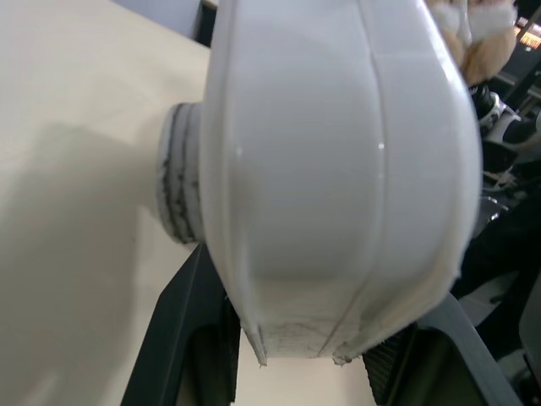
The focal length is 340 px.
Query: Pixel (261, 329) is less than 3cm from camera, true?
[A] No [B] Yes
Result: A
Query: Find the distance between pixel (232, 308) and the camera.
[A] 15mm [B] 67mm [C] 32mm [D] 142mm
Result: B
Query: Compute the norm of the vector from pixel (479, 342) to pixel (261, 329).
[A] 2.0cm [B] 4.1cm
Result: B
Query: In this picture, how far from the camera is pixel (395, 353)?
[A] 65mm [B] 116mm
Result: A
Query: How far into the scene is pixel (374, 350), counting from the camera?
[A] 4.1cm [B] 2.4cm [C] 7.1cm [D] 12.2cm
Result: C
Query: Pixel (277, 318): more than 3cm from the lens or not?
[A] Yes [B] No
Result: A
